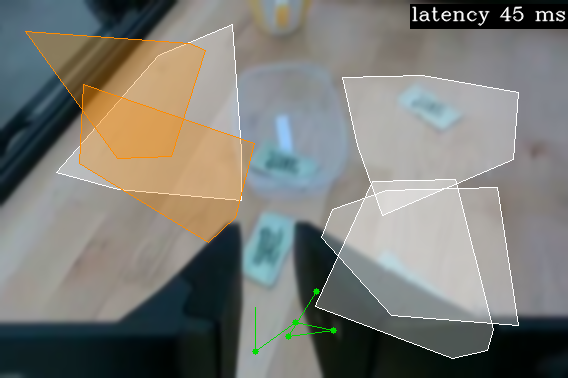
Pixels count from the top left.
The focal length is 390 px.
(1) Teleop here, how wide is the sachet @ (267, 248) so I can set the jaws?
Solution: 3.2 centimetres
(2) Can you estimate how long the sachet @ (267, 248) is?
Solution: 6.0 centimetres
